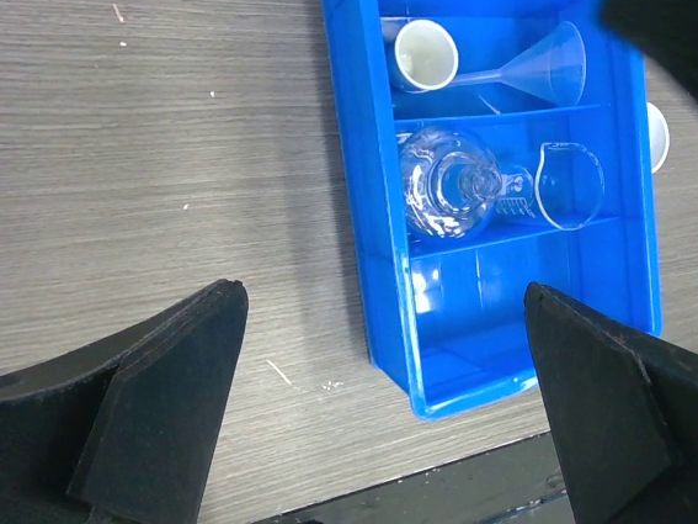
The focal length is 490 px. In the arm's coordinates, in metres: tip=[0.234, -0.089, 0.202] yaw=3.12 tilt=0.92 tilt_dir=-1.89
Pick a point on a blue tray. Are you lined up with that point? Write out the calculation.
Blue tray: pixel (445, 319)
Going straight down, the gripper lands at: (283, 254)
Offset right in the image: about 0.122 m
Offset up in the image: about -0.052 m
Image right, in the arm's axes = (cos(yaw), sin(yaw)) = (cos(3.12), sin(3.12)) = (-1.000, 0.022)
Image up, in the arm's axes = (-sin(yaw), cos(yaw)) = (-0.022, -1.000)
Move = offset right * image right + offset up * image up = 0.122 * (-1.000, 0.022) + (-0.052) * (-0.022, -1.000) = (-0.121, 0.055) m
New position = tip + move = (0.234, -0.089) + (-0.121, 0.055) = (0.113, -0.034) m
Length of the move = sqrt((-0.121)^2 + 0.055^2) = 0.133 m
Lined up (within 0.02 m)? 0.133 >= 0.02, so no
